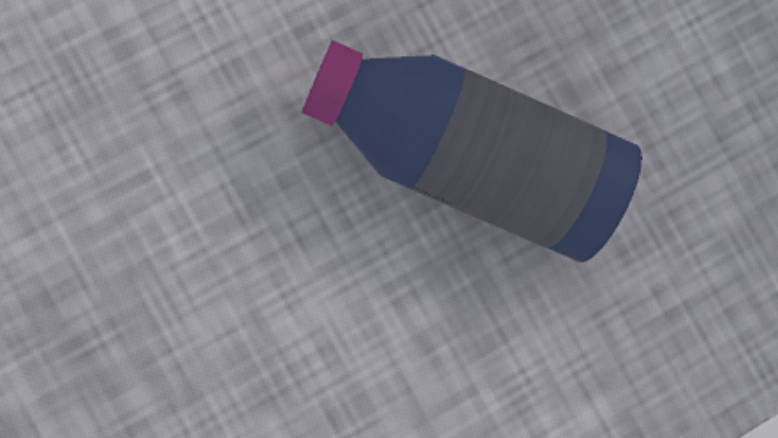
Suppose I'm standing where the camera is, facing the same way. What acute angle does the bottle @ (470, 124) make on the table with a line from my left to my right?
approx. 21°
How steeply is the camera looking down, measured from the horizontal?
approx. 74°
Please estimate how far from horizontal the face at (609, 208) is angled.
approx. 22°
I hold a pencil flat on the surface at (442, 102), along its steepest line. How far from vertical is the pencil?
approx. 87°
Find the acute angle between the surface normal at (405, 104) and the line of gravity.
approx. 28°
